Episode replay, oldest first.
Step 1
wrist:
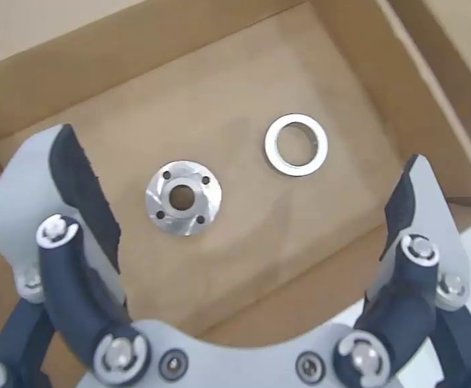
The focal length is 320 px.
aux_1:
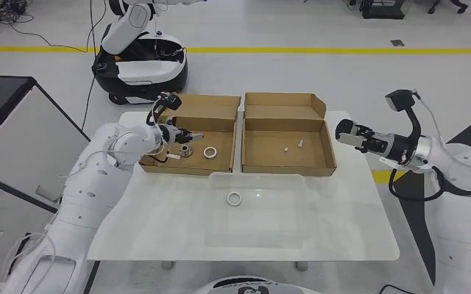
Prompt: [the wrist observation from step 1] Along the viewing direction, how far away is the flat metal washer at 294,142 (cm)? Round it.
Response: around 26 cm

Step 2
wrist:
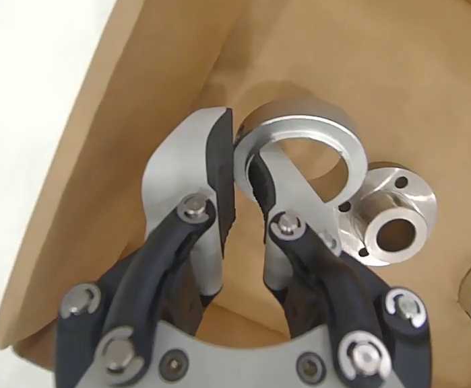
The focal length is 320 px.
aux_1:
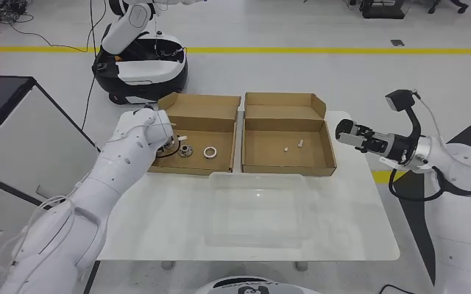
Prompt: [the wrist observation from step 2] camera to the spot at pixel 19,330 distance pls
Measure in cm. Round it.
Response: around 12 cm

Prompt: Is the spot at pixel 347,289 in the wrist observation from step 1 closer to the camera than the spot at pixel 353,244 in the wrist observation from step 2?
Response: no

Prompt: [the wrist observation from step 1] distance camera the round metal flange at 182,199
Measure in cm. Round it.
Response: around 25 cm

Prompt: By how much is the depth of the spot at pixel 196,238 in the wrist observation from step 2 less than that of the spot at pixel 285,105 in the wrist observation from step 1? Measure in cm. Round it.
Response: 17 cm

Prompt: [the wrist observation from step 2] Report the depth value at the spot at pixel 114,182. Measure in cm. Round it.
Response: around 12 cm

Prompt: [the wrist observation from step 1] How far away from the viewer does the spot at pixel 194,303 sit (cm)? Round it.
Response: around 25 cm

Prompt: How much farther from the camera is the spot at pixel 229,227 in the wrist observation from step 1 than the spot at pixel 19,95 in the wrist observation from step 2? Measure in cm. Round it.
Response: 10 cm

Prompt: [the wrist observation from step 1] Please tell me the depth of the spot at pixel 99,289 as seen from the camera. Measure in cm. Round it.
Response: around 7 cm

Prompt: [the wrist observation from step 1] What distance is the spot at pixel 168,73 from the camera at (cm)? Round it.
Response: around 25 cm

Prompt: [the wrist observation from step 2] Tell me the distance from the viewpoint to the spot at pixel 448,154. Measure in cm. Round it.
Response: around 16 cm

